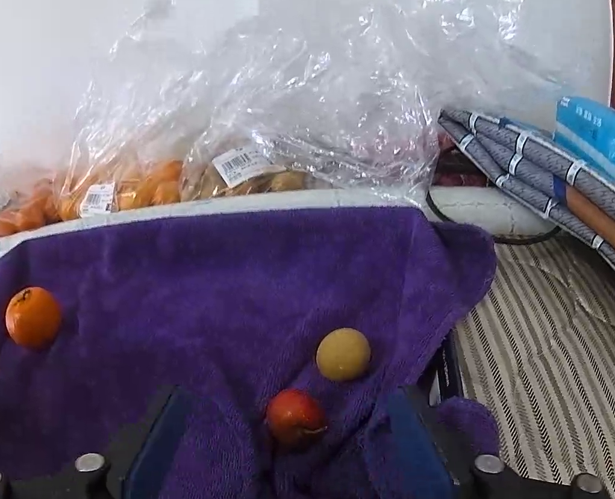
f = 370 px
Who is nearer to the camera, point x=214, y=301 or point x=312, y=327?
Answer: The nearer one is point x=312, y=327.
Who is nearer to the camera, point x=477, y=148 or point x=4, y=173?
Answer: The nearer one is point x=477, y=148.
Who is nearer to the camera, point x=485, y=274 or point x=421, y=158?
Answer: The nearer one is point x=485, y=274.
